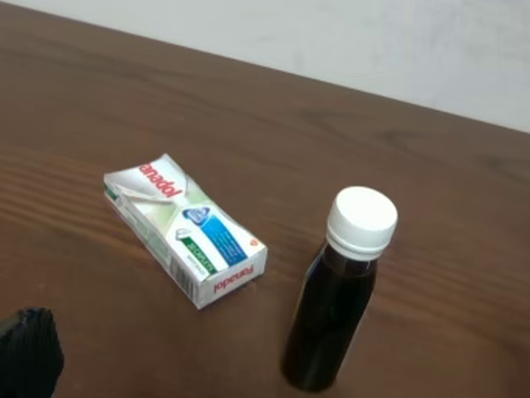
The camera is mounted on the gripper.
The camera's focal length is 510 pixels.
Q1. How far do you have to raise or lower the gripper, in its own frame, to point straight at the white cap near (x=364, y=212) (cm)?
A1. 4.9 cm down.

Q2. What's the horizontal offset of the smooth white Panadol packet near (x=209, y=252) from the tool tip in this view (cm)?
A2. 4.5 cm left.

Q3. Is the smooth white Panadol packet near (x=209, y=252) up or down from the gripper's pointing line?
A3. Down.

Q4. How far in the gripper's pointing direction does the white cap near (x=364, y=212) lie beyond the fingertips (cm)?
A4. About 11.7 cm.

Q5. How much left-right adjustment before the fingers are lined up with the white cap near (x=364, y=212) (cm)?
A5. 3.5 cm right.

